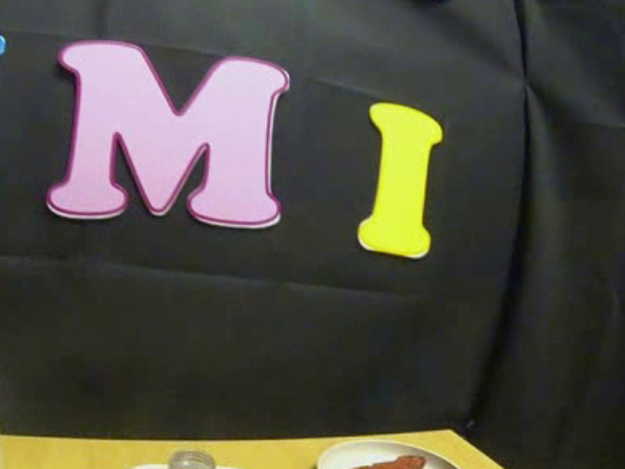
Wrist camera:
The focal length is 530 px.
Query: How far off is the surface at (2, 116) from whoever took this picture? Give it in cm. Digits only.
Result: 65
Query: depth of the surface at (447, 20)
Give it in cm. Digits only.
Result: 107
Query: Which one's further back, the surface at (272, 138) or the surface at (66, 312)?
Result: surface at (272, 138)
Query: Find the distance between the surface at (331, 296) and the camera. Give it in cm. Digits only.
Result: 89
Query: depth from camera for the surface at (453, 363)
Give it in cm. Digits only.
Result: 105
Query: How far away does the surface at (354, 44) sit from the point where this was shot? Give it in cm. Digits only.
Result: 94
Query: Report the point-to-point distance between the surface at (354, 44) and the surface at (447, 20). Give it in cm. Digits only.
Result: 31
